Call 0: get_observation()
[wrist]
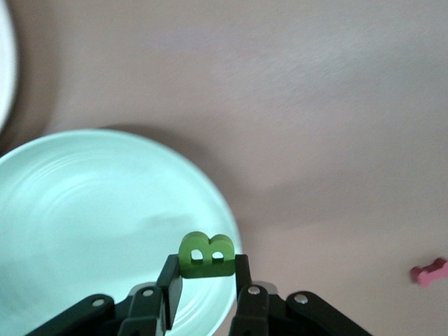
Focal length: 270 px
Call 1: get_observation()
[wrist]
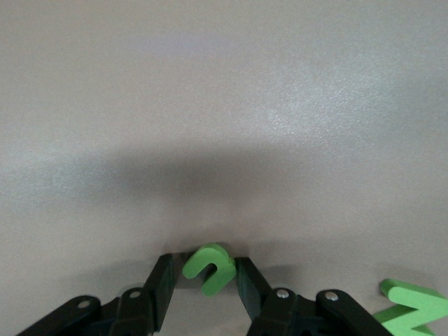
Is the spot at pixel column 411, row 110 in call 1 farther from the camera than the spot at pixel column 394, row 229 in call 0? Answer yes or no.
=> no
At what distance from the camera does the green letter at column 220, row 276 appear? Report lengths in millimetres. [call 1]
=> ~144 millimetres
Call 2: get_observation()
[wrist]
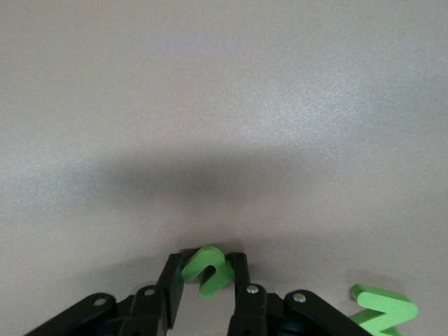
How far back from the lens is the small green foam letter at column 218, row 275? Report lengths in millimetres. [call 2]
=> ~146 millimetres
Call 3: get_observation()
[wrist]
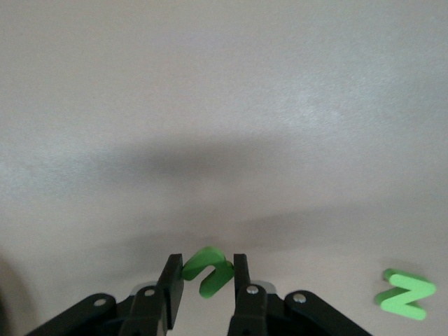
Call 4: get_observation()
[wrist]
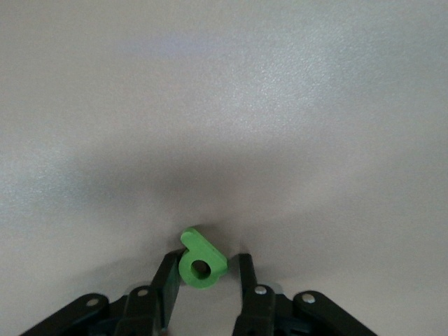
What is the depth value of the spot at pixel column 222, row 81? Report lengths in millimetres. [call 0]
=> ~196 millimetres
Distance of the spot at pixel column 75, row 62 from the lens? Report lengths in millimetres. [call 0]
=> ~186 millimetres
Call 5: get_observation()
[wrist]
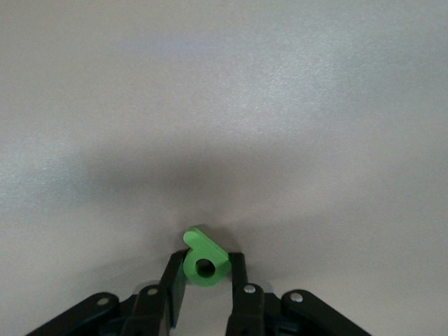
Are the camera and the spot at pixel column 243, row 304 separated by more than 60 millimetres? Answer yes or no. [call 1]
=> yes
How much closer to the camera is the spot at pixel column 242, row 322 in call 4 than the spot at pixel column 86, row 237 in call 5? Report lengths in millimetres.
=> 65 millimetres
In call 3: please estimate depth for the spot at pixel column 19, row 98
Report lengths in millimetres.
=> ~206 millimetres
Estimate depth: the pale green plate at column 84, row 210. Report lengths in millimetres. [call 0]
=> ~205 millimetres
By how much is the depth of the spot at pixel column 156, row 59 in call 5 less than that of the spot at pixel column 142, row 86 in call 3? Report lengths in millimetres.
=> 56 millimetres
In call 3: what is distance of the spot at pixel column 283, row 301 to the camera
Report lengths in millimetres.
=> ~114 millimetres
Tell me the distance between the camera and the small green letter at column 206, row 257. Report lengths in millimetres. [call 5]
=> ~144 millimetres
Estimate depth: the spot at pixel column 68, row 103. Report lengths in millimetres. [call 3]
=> ~203 millimetres
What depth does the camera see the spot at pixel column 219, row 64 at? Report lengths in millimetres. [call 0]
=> ~193 millimetres
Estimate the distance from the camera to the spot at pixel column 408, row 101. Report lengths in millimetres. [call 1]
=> ~134 millimetres
